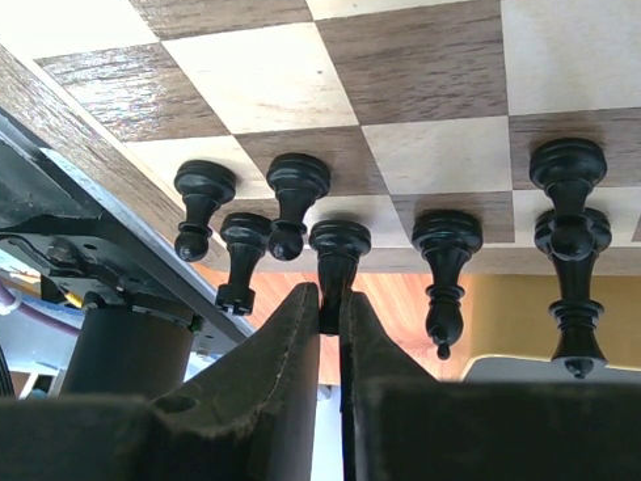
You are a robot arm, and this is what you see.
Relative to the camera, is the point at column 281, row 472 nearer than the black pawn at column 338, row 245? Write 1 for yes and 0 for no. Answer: 1
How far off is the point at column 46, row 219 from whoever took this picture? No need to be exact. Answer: 26 centimetres.
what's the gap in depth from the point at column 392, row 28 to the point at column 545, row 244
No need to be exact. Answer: 5 centimetres.
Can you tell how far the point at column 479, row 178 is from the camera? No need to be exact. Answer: 13 centimetres.
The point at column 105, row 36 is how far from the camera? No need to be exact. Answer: 11 centimetres.
